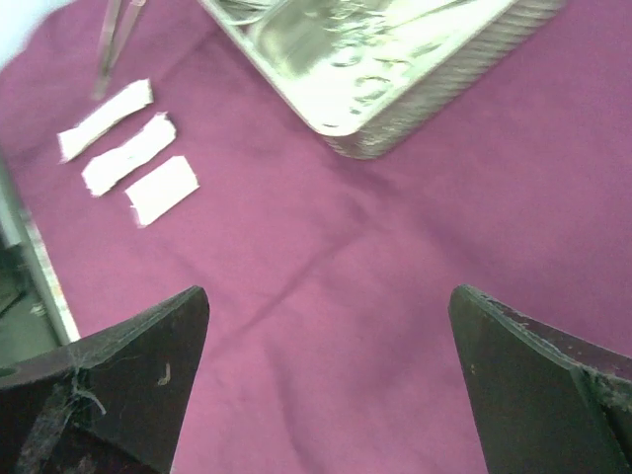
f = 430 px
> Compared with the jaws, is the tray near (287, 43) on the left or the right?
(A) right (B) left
(B)
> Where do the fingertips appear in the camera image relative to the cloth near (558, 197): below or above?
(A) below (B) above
(A)
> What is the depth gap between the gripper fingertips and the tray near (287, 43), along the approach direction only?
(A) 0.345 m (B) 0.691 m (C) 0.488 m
(A)
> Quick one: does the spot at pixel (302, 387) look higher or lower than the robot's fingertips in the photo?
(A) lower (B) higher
(A)
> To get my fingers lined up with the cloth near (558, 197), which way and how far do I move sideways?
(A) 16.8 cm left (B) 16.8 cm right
(B)
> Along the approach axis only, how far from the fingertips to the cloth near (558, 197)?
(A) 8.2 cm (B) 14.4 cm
(B)
